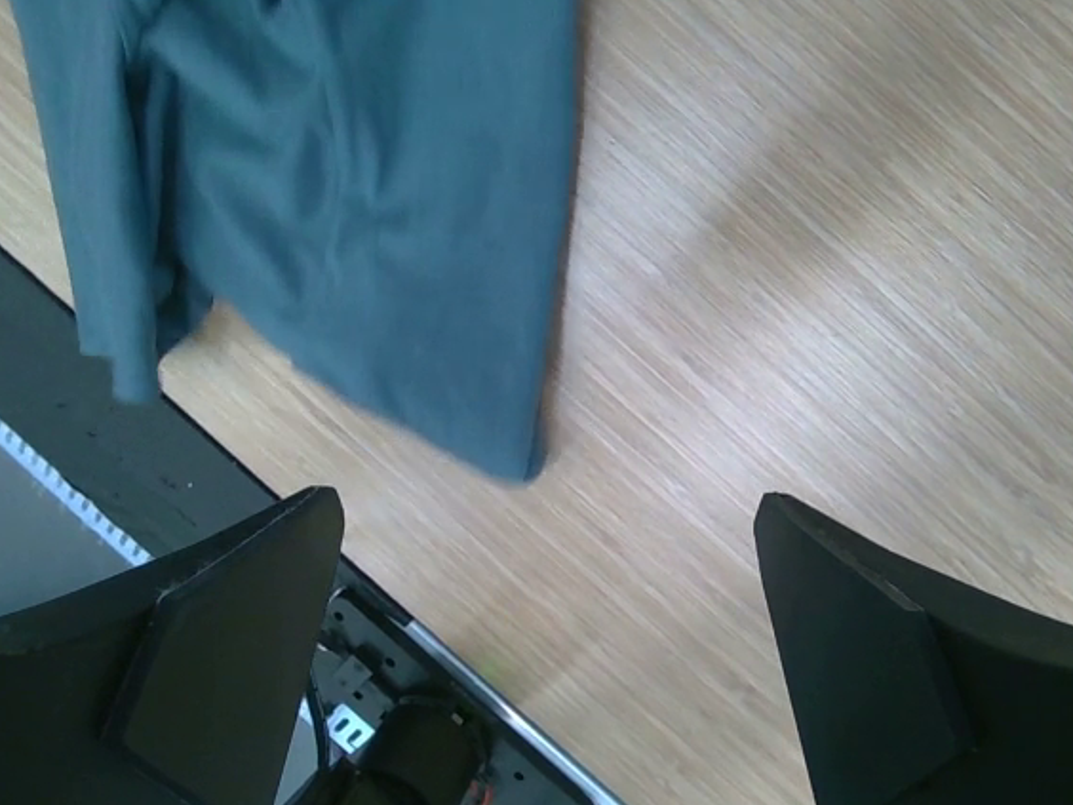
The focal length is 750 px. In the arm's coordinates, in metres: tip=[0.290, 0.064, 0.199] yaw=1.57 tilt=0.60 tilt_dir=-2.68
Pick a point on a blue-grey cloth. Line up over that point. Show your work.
Blue-grey cloth: at (328, 145)
Spot straight below the gripper: (679, 317)
Error right in the image ≈ -0.157 m
Error up in the image ≈ 0.069 m
Image right, in the arm's axes = (cos(yaw), sin(yaw)) = (cos(1.57), sin(1.57)) = (0.001, 1.000)
Image up, in the arm's axes = (-sin(yaw), cos(yaw)) = (-1.000, 0.001)
Move = error right × image right + error up × image up = -0.157 × (0.001, 1.000) + 0.069 × (-1.000, 0.001) = (-0.069, -0.157) m
Goal = tip + move = (0.290, 0.064) + (-0.069, -0.157) = (0.221, -0.093) m
Length of the move = √((-0.069)² + (-0.157)²) = 0.171 m
Lined up already (within 0.02 m)? 0.171 ≥ 0.02, so no
